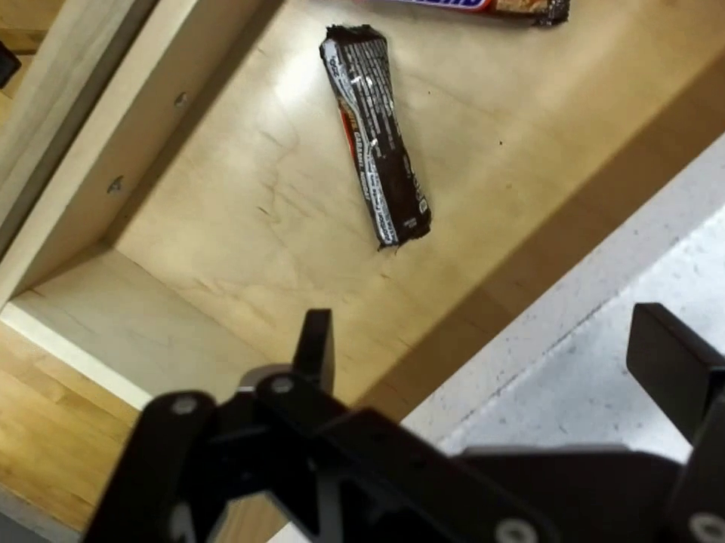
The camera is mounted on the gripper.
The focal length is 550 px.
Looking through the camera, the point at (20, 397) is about 131.4 cm away.
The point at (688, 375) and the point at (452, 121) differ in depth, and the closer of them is the point at (688, 375).
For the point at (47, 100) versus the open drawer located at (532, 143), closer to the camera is the point at (47, 100).
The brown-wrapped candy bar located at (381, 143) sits 29.4 cm from the camera.
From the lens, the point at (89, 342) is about 30.5 cm away.
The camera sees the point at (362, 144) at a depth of 29.6 cm.
